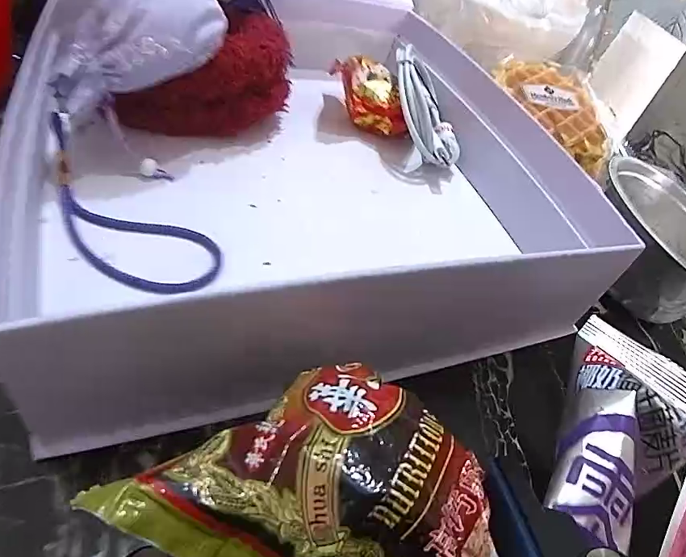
Measure the straight-line distance from the spot at (168, 396) to the spot at (501, 348).
(A) 26.3 cm
(B) 12.9 cm
(B) 12.9 cm
What is the distance between the camera and the spot at (432, 315)?
(A) 3.6 cm
(B) 14.4 cm
(C) 7.2 cm
(D) 1.8 cm
(B) 14.4 cm
Okay, the spot at (501, 348) versus the spot at (324, 550): which one's closer to the camera?
(A) the spot at (501, 348)
(B) the spot at (324, 550)
(B) the spot at (324, 550)
Compute the depth of the spot at (110, 445) in camera coordinates.
(A) 55.5 cm
(B) 26.5 cm
(C) 116.1 cm
(D) 12.7 cm
(D) 12.7 cm
The spot at (294, 101): how much farther than the spot at (168, 396)?
(A) 10.3 cm
(B) 15.1 cm
(C) 7.0 cm
(B) 15.1 cm
What depth does the camera see the spot at (62, 492) at?
(A) 6.8 cm
(B) 4.1 cm
(C) 11.3 cm
(C) 11.3 cm
